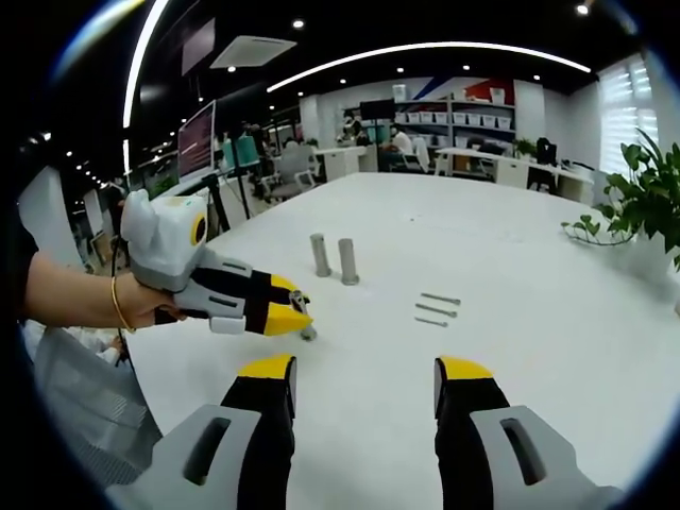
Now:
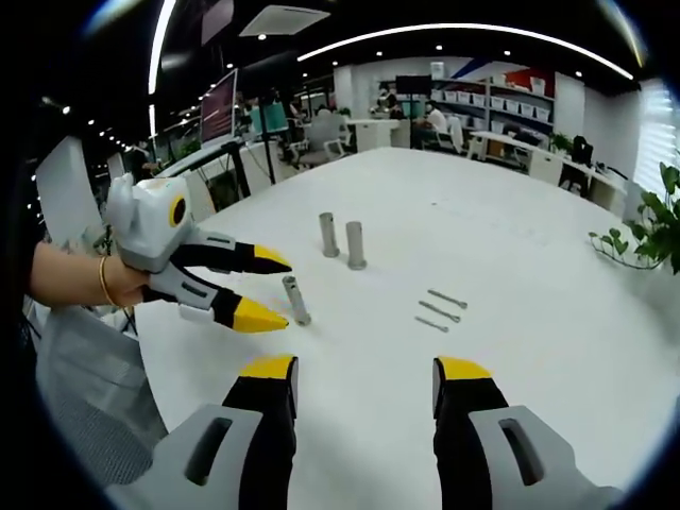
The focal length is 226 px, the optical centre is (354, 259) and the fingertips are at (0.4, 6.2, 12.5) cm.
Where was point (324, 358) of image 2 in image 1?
[327, 370]
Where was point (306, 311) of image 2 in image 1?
[312, 327]
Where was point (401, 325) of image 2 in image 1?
[399, 329]
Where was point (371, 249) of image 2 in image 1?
[361, 265]
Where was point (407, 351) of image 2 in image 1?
[407, 354]
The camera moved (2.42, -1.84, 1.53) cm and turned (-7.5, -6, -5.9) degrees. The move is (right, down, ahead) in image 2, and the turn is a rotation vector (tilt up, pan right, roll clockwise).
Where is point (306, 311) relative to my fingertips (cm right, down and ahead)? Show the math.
Same point in image 1: (312, 327)
Lens distortion: small
Without the rotation = (312, 327) rotated by (7.5, 6, 5.9) degrees = (332, 292)
Parallax in x = 332 - 306 = 26 px
Pixels from centre = 332 - 354 = -22 px
Depth = (focal length * move right - pixels from centre * move ahead) / parallax = (226 * 2.42 - (-22) * 1.53) / 26 = (546.92 - (-33.66)) / 26 = 580.58 / 26 = 22.3 cm
Right of the camera ~ -4.9 cm
Down from the camera ~ 5.3 cm
From the fingertips = (right, down, depth) - fingertips = (-4.9, 5.3, 22.3) - (0.4, 6.2, 12.5) = (-5.3, -0.9, 9.8) cm
Between the fingers? no
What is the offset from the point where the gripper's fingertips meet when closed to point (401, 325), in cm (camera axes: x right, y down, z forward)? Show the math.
Same point in image 1: (399, 329)
Lens distortion: small
Without the rotation = (399, 329) rotated by (7.5, 6, 5.9) degrees = (416, 304)
Parallax in y = 304 - 325 = -21 px
Pixels from centre = 304 - 259 = 45 px
Depth = (focal length * move down - pixels from centre * move ahead) / parallax = (226 * (-1.84) - 45 * 1.53) / (-21) = (-415.84 - 68.85) / (-21) = -484.69 / (-21) = 23.1 cm
Right of the camera ~ 5.0 cm
Down from the camera ~ 7.1 cm
From the fingertips = (right, down, depth) - fingertips = (5.0, 7.1, 23.1) - (0.4, 6.2, 12.5) = (4.6, 0.9, 10.6) cm
Between the fingers? no
